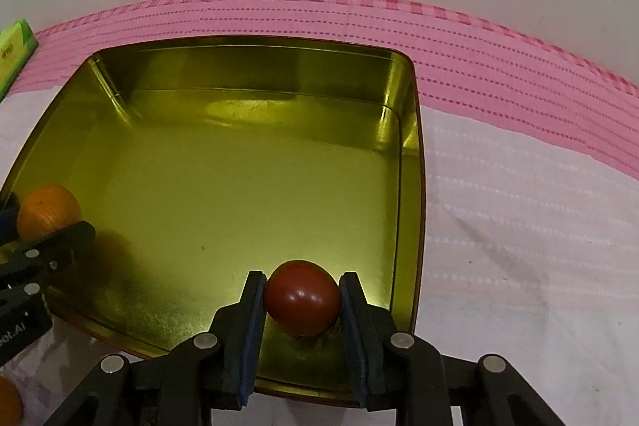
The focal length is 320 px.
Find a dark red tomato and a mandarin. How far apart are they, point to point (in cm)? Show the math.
Dark red tomato: at (303, 301), depth ≈ 10.2 cm
Mandarin: at (48, 208), depth ≈ 12.6 cm
Gap in the image plane ≈ 13.7 cm
Depth gap = 12.6 - 10.2 = 2.4 cm
Straight-line distance = √(gap in the image plane² + depth gap²) = √(13.7² + 2.4²) = 13.9 cm
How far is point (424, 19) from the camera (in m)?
0.253
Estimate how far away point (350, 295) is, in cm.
10.2
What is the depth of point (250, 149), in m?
0.192
